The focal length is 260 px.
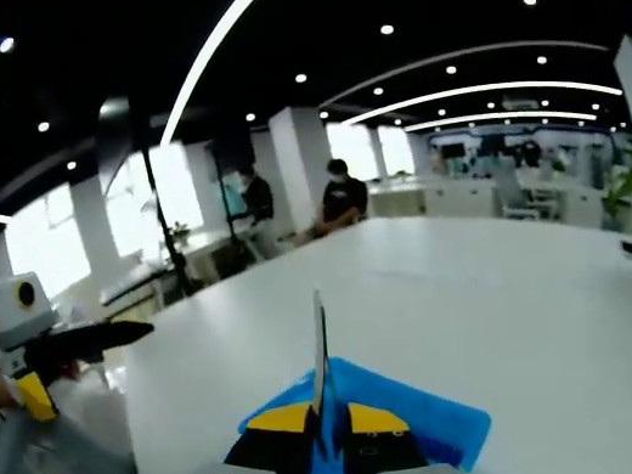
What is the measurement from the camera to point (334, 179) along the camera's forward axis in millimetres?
2462

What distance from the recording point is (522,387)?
0.544 feet

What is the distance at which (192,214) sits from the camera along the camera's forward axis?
381.5 centimetres

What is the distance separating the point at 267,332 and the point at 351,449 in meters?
0.39

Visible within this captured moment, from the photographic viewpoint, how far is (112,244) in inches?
118.60

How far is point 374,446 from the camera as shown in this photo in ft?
0.18

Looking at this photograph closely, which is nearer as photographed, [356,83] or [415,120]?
[356,83]

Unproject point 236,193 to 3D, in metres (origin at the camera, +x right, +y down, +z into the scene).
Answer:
(-0.629, -0.355, 1.963)

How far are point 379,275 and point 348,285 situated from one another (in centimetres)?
7.6

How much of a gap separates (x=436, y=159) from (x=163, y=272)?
17.572 ft

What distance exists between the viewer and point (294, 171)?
4.06 metres

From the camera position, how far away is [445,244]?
0.65 meters

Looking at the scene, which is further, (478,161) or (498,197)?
(478,161)

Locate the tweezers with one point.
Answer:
[317,339]

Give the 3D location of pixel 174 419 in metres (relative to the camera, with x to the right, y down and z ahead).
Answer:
(-0.190, 0.226, 0.232)

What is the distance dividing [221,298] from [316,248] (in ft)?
1.33

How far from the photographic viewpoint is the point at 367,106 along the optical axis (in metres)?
4.62

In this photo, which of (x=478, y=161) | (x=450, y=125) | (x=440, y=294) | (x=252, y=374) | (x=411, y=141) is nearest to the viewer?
(x=252, y=374)
